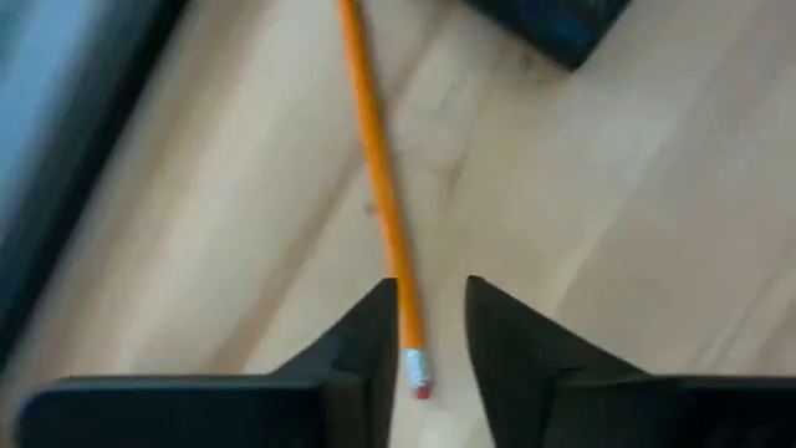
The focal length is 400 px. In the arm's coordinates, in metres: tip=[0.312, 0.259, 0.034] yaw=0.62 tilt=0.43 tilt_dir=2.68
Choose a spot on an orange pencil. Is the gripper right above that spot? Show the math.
Orange pencil: pixel (377, 174)
Going straight down, the gripper lands at: (451, 282)
Error right in the image: about -0.027 m
Error up in the image: about 0.040 m
Image right, in the arm's axes = (cos(yaw), sin(yaw)) = (cos(0.62), sin(0.62)) = (0.814, 0.581)
Image up, in the arm's axes = (-sin(yaw), cos(yaw)) = (-0.581, 0.814)
Move = error right * image right + error up * image up = -0.027 * (0.814, 0.581) + 0.040 * (-0.581, 0.814) = (-0.045, 0.017) m
Target = tip + move = (0.312, 0.259) + (-0.045, 0.017) = (0.267, 0.276) m
Length of the move = sqrt((-0.045)^2 + 0.017^2) = 0.048 m
Lined up (within 0.02 m)? 0.048 >= 0.02, so no
